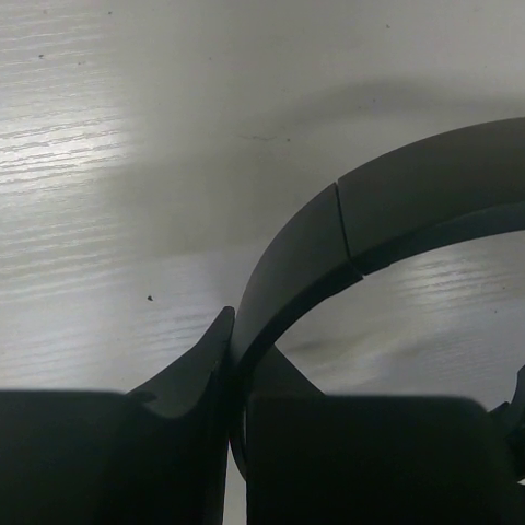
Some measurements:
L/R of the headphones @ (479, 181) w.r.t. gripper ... right
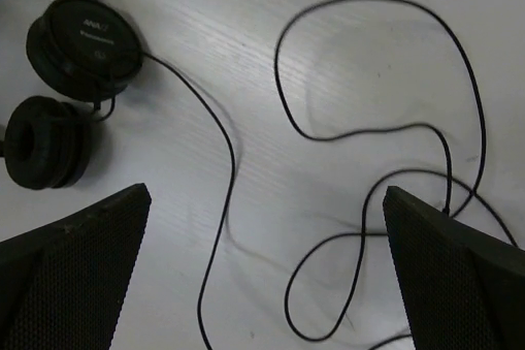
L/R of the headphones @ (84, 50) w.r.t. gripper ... left
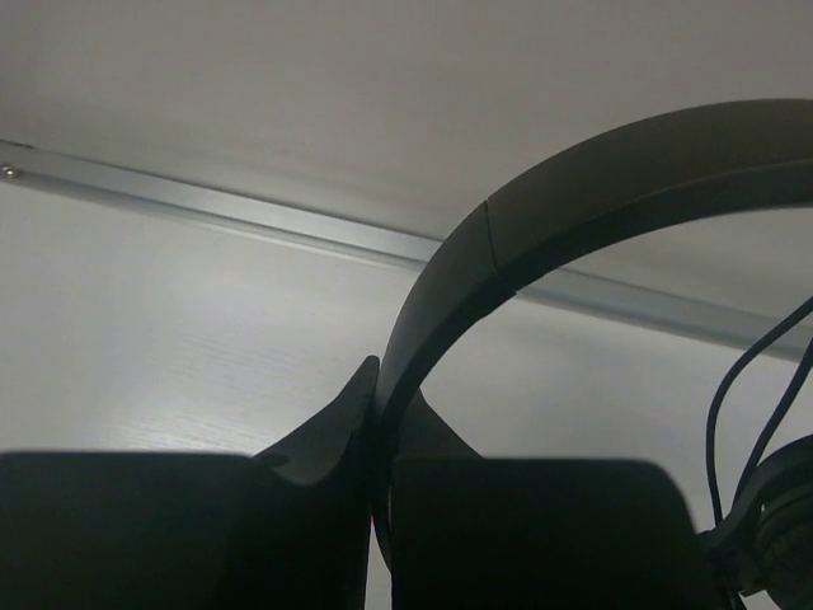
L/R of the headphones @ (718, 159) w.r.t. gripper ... right
